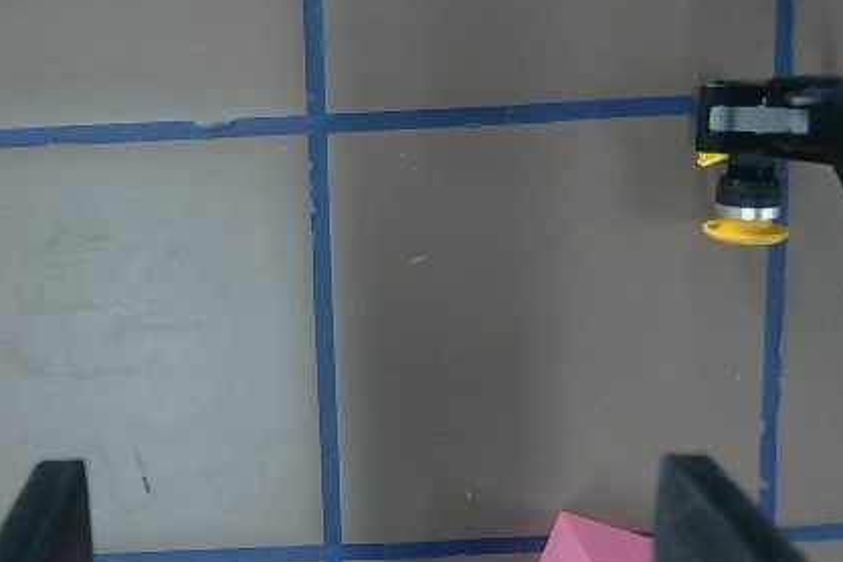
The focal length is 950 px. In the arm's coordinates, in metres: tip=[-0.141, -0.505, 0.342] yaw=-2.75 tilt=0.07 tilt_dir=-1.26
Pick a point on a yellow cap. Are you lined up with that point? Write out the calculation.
Yellow cap: at (734, 231)
Going straight down, the gripper lands at: (336, 235)
Offset right in the image ~ 0.194 m
Offset up in the image ~ 0.003 m
Image right, in the arm's axes = (cos(yaw), sin(yaw)) = (cos(-2.75), sin(-2.75)) = (-0.924, -0.382)
Image up, in the arm's axes = (-sin(yaw), cos(yaw)) = (0.382, -0.924)
Move = offset right * image right + offset up * image up = 0.194 * (-0.924, -0.382) + 0.003 * (0.382, -0.924) = (-0.178, -0.077) m
Target = tip + move = (-0.141, -0.505) + (-0.178, -0.077) = (-0.319, -0.582) m
Distance to move = sqrt((-0.178)**2 + (-0.077)**2) = 0.194 m
Lined up (within 0.02 m)? 0.194 >= 0.02, so no
